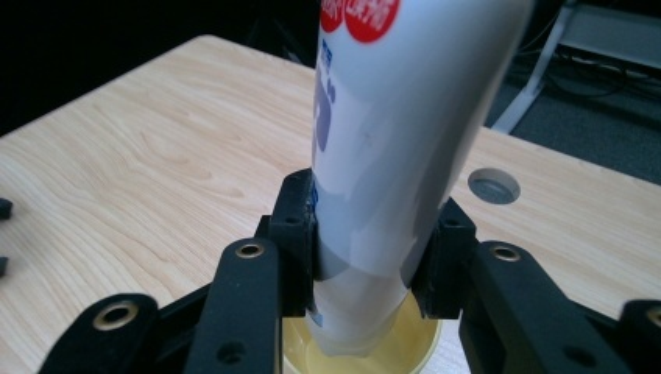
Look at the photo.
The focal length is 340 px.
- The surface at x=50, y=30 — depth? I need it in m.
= 0.740
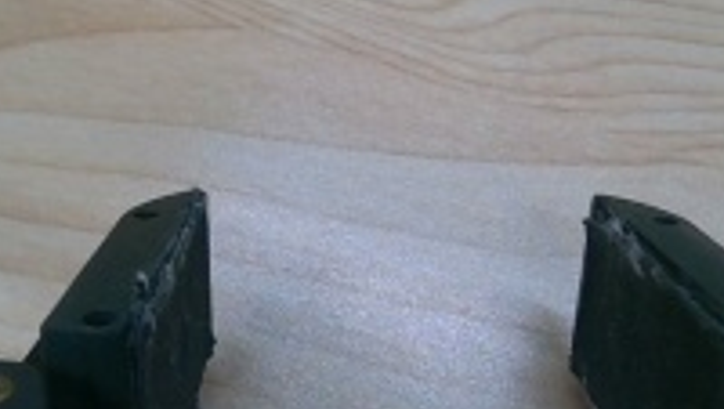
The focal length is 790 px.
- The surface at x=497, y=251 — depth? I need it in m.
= 0.120
